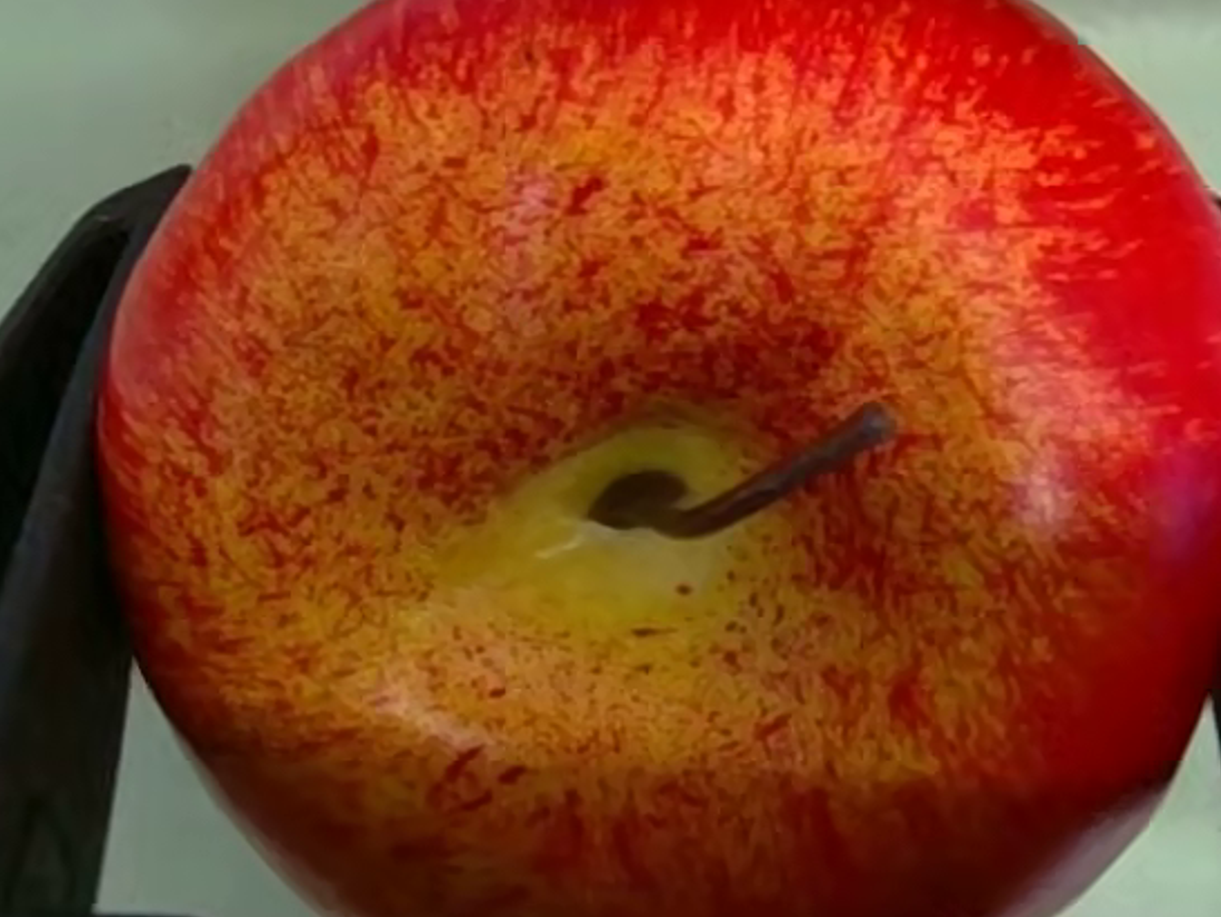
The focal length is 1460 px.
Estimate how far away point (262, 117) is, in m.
0.08
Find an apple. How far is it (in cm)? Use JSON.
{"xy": [689, 381], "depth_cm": 7.7}
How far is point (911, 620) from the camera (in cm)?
7.6
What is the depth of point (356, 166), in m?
0.08
